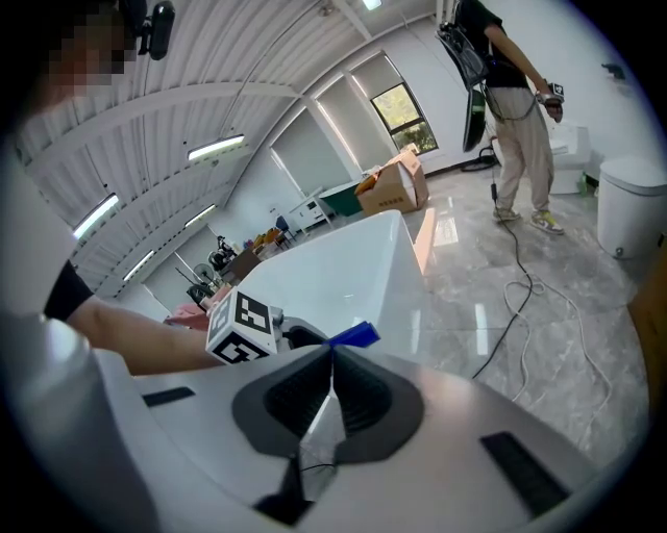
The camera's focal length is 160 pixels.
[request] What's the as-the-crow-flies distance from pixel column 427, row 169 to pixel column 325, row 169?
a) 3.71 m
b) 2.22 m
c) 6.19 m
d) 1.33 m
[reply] b) 2.22 m
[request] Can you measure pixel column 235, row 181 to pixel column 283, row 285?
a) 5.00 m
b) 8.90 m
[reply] a) 5.00 m
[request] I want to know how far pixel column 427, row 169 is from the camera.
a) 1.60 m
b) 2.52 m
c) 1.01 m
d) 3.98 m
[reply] b) 2.52 m
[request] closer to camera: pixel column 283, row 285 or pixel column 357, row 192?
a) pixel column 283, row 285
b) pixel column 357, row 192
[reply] a) pixel column 283, row 285
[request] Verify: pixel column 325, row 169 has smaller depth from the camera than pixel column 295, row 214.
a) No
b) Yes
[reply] b) Yes
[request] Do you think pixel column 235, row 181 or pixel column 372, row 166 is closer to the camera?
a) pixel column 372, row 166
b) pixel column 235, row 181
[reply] a) pixel column 372, row 166
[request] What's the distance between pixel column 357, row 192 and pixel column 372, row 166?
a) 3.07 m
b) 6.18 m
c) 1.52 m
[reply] c) 1.52 m
